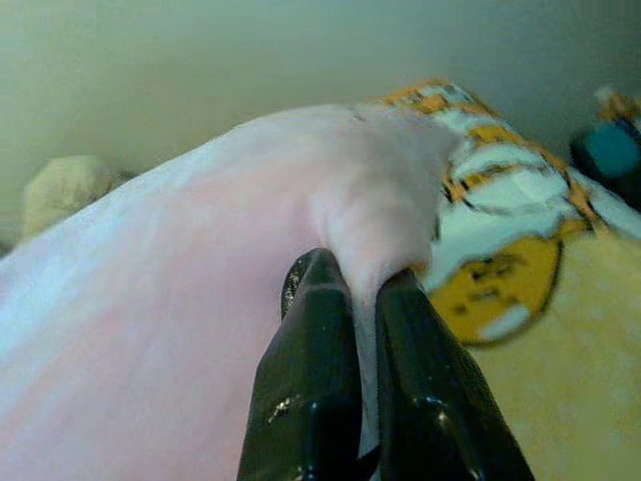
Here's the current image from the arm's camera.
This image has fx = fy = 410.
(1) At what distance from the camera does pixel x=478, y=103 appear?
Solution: 76.8 centimeters.
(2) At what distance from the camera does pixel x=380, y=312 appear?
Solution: 7.4 centimeters.
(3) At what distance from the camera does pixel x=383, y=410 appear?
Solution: 6.7 centimeters.
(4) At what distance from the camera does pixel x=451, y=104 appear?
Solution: 74.7 centimeters.
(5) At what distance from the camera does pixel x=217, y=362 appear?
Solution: 10.5 centimeters.
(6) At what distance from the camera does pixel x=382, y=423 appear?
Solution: 6.7 centimeters.
